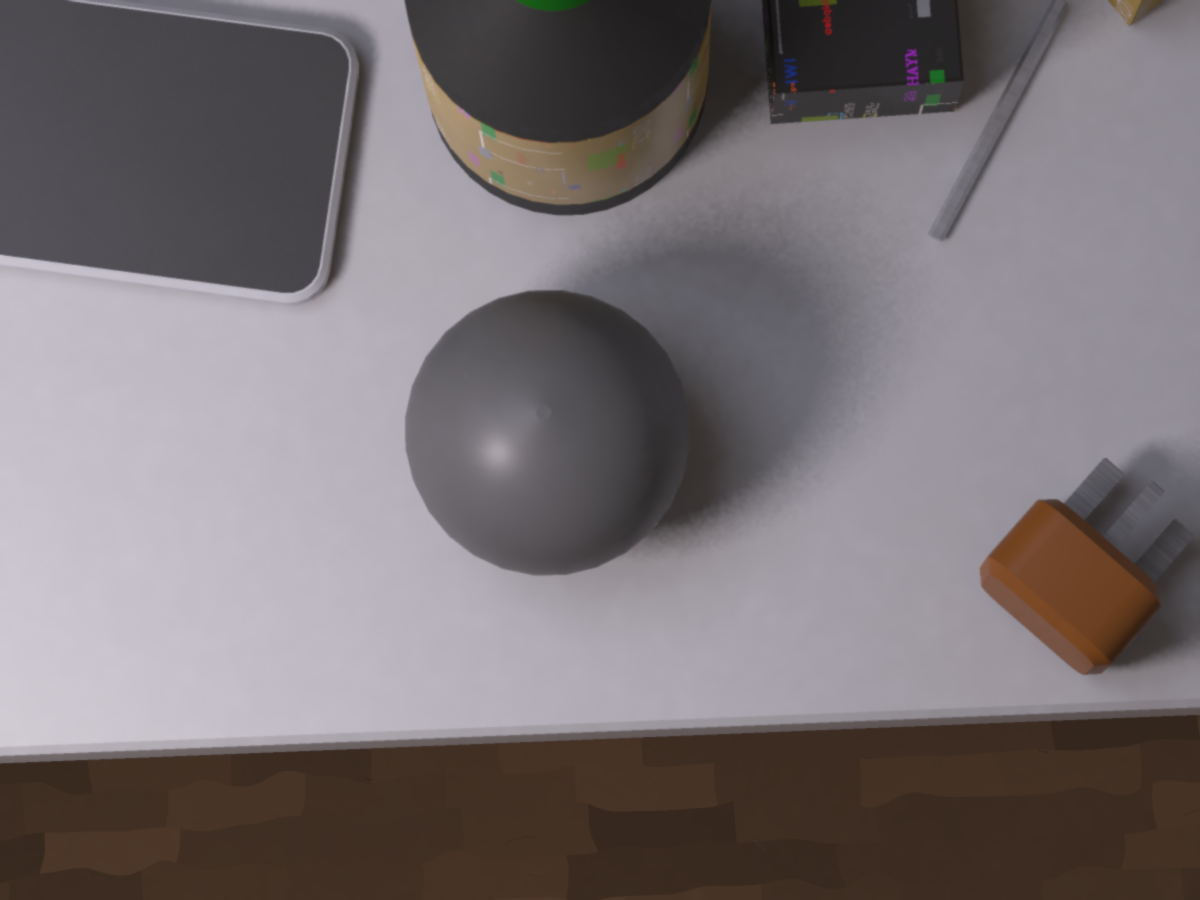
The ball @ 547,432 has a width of 6.6 centimetres.
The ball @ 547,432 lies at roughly 102.3 centimetres from the camera.
